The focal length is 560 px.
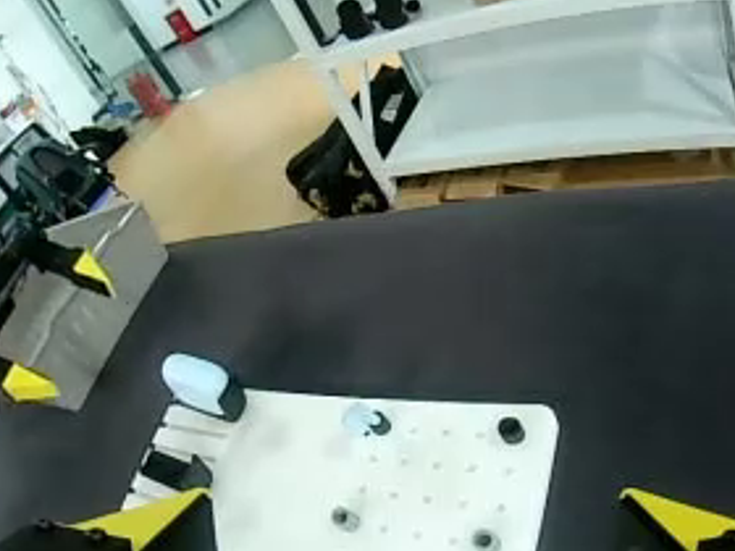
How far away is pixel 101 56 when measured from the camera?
3.686m

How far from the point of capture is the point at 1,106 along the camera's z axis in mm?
3418

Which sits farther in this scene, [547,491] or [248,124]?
[248,124]

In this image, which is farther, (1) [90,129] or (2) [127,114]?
(2) [127,114]

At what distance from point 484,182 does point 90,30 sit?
3.518 meters

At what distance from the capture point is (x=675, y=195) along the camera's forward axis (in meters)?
0.343

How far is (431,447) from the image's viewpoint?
11.50 inches

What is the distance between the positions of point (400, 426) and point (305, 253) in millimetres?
220

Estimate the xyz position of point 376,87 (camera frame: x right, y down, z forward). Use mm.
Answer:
(23, -695, 1978)

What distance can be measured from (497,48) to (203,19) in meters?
2.766

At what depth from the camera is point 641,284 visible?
1.011 ft

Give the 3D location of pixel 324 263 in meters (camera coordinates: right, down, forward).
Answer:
(-0.037, -0.010, 0.468)

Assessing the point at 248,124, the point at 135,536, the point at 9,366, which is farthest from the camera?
the point at 248,124

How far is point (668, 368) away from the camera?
26.3 cm

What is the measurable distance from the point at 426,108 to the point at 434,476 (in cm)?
175.8

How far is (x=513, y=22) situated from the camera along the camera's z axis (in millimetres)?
1196

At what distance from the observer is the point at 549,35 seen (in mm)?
1677

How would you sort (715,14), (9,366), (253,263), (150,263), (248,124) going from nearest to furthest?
(9,366)
(253,263)
(150,263)
(715,14)
(248,124)

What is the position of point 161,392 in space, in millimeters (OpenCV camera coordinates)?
(-179, 97, 449)

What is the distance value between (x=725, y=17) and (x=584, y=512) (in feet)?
5.471

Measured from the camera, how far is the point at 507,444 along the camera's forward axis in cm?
27.2

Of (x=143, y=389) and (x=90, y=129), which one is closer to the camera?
(x=143, y=389)
